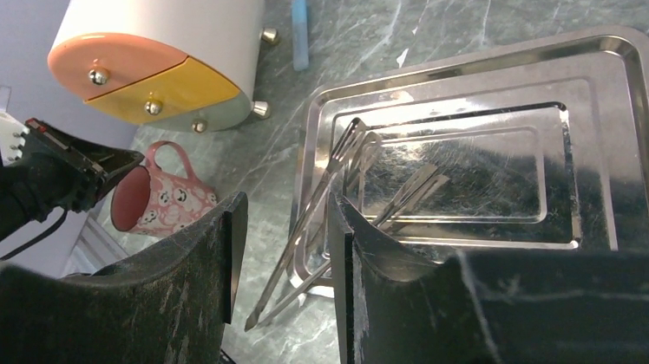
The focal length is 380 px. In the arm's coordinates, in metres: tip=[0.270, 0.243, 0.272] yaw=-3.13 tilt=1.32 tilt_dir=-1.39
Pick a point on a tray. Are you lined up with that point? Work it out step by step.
Tray: pixel (528, 114)
Going straight down, the gripper lands at: (454, 265)
Error right in the picture ≈ 0.089 m
Error up in the picture ≈ 0.130 m
Picture right, in the arm's axes = (cos(yaw), sin(yaw)) = (cos(-3.13), sin(-3.13)) = (-1.000, -0.012)
Picture up, in the arm's axes = (-sin(yaw), cos(yaw)) = (0.012, -1.000)
Move = error right × picture right + error up × picture up = 0.089 × (-1.000, -0.012) + 0.130 × (0.012, -1.000) = (-0.087, -0.131) m
Target = tip + move = (0.270, 0.243) + (-0.087, -0.131) = (0.183, 0.112) m
Distance to move = √((-0.087)² + (-0.131)²) = 0.157 m
Lined up (within 0.02 m)? 0.157 ≥ 0.02, so no
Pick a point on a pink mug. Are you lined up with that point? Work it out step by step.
Pink mug: pixel (160, 201)
Going straight down, the gripper lands at: (454, 265)
Error right in the picture ≈ -0.317 m
Error up in the picture ≈ 0.089 m
Picture right, in the arm's axes = (cos(yaw), sin(yaw)) = (cos(-3.13), sin(-3.13)) = (-1.000, -0.012)
Picture up, in the arm's axes = (-sin(yaw), cos(yaw)) = (0.012, -1.000)
Move = error right × picture right + error up × picture up = -0.317 × (-1.000, -0.012) + 0.089 × (0.012, -1.000) = (0.318, -0.085) m
Target = tip + move = (0.270, 0.243) + (0.318, -0.085) = (0.588, 0.158) m
Distance to move = √(0.318² + (-0.085)²) = 0.329 m
Lined up (within 0.02 m)? 0.329 ≥ 0.02, so no
